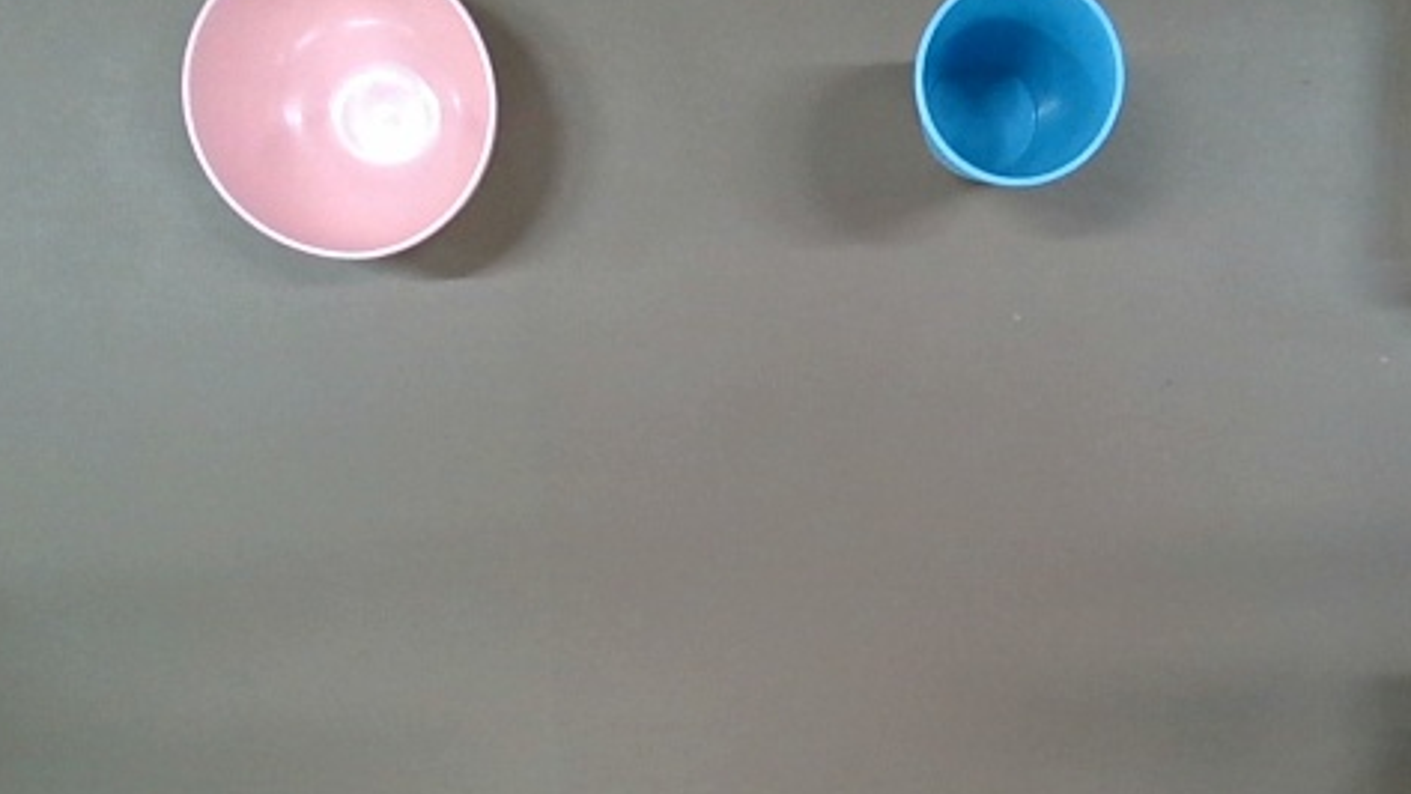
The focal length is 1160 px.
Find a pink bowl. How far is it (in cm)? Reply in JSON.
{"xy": [338, 82], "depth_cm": 54.3}
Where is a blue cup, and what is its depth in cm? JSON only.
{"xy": [1021, 58], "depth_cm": 53.4}
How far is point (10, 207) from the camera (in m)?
0.555
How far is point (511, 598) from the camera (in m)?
0.592
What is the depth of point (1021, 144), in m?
0.556
